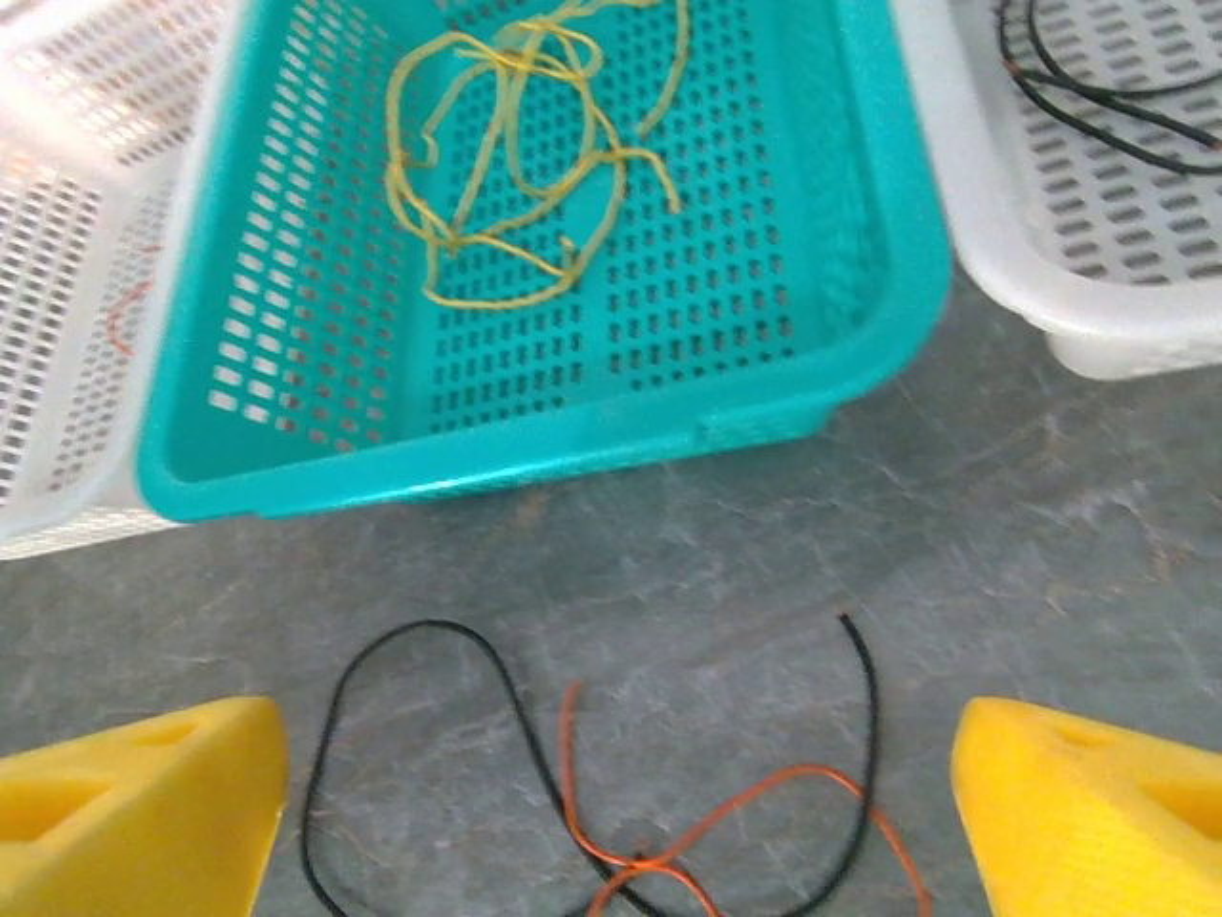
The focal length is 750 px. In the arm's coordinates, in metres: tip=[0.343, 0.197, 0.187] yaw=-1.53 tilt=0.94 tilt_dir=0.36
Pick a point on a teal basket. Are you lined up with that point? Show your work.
Teal basket: pixel (516, 469)
Spot straight below the gripper: (836, 763)
Gap right in the image ~ -0.057 m
Gap up in the image ~ 0.069 m
Image right, in the arm's axes = (cos(yaw), sin(yaw)) = (cos(-1.53), sin(-1.53)) = (0.041, -0.999)
Image up, in the arm's axes = (-sin(yaw), cos(yaw)) = (0.999, 0.041)
Move = gap right * image right + gap up * image up = -0.057 * (0.041, -0.999) + 0.069 * (0.999, 0.041) = (0.067, 0.060) m
Target = tip + move = (0.343, 0.197) + (0.067, 0.060) = (0.410, 0.257) m
Distance to move = sqrt(0.067**2 + 0.060**2) = 0.090 m
Lined up (within 0.02 m)? 0.090 >= 0.02, so no
